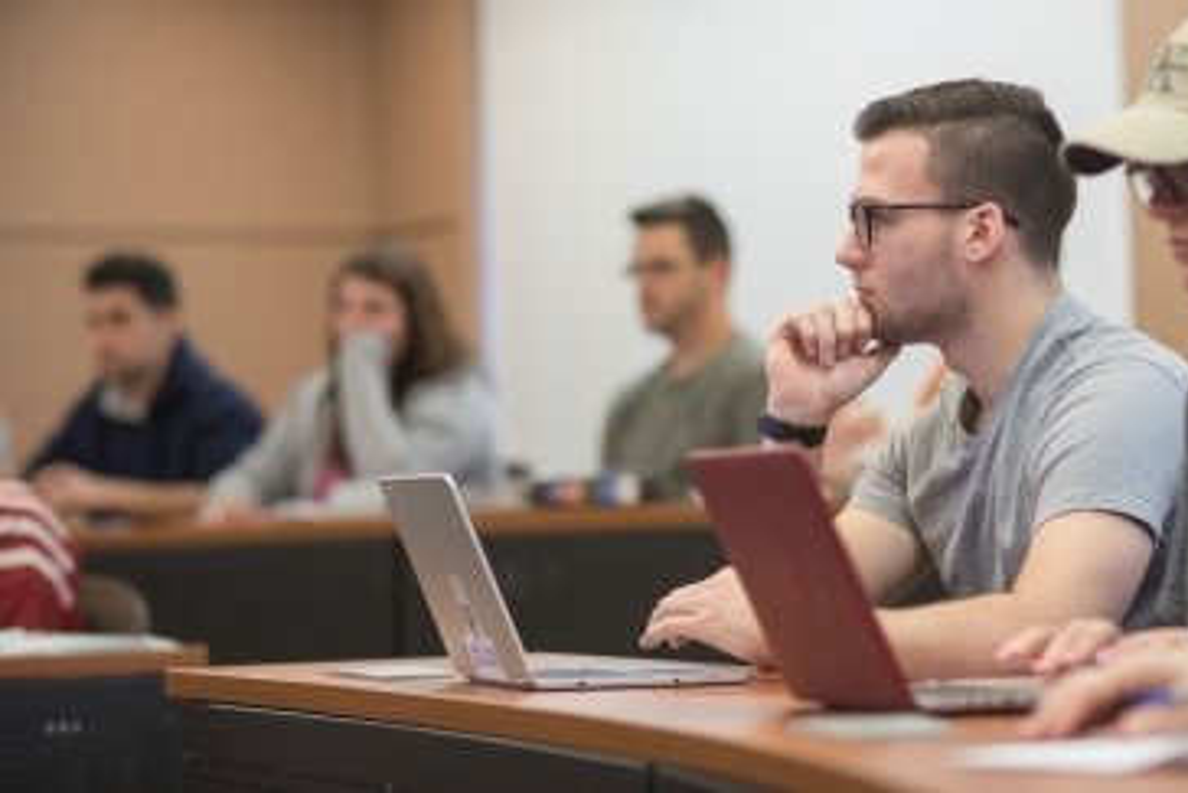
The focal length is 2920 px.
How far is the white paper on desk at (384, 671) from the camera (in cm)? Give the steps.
Endpoints: (331, 673), (452, 670)
Physical size ≈ 12.6 cm
Apparent size = √((452 − 331)² + (673 − 670)²) = 121 px
Depth = focal length × physical size / apparent size = 2920 × 12.6 / 121 = 304.1 cm
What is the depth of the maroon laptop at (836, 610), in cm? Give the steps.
Endpoints: (692, 453), (961, 712)
Physical size ≈ 27.8 cm
Apparent size = √((961 − 692)² + (712 − 453)²) = 373 px
Depth = focal length × physical size / apparent size = 2920 × 27.8 / 373 = 217.6 cm
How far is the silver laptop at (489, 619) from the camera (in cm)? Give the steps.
Endpoints: (380, 478), (703, 685)
Physical size ≈ 36.8 cm
Apparent size = √((703 − 380)² + (685 − 478)²) = 384 px
Depth = focal length × physical size / apparent size = 2920 × 36.8 / 384 = 279.8 cm
